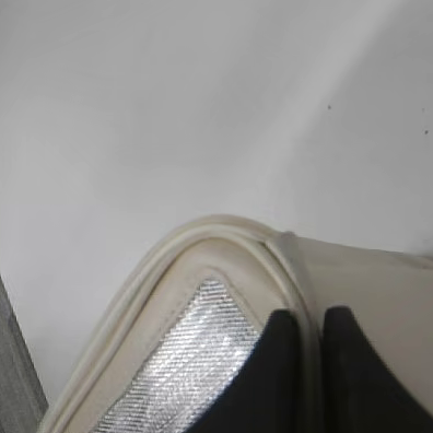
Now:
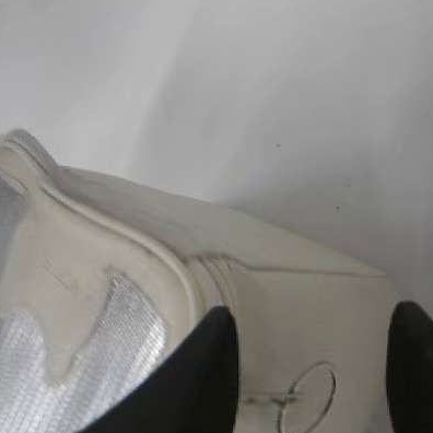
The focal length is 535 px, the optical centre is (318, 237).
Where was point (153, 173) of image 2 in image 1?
[323, 153]
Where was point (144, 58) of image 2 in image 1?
out of view
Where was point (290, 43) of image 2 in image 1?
out of view
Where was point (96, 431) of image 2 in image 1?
on the gripper
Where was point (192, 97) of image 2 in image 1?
[404, 69]
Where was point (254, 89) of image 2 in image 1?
out of view
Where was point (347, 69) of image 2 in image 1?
out of view
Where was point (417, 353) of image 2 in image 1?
on the gripper
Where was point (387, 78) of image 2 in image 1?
out of view
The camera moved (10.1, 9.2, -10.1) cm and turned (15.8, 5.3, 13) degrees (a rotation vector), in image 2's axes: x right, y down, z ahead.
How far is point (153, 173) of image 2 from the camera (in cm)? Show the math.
Same point in image 1: (323, 153)
Lens distortion: small
With the camera's turn undone = (323, 153) rotated by (-15.8, -5.3, -13) degrees = (271, 307)
Disparity in y = 307 - 173 = 134 px
Pixels from centre = 307 - 237 = 70 px
Depth = (focal length * move down - pixels from centre * move ahead) / disparity = (535 * 9.2 - 70 * (-10.1)) / 134 = (4922 - (-707)) / 134 = 5629 / 134 = 42.0 cm
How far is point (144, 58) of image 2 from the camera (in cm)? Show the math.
Same point in image 1: out of view, so can't triangulate
Depth ~ 44.6 cm
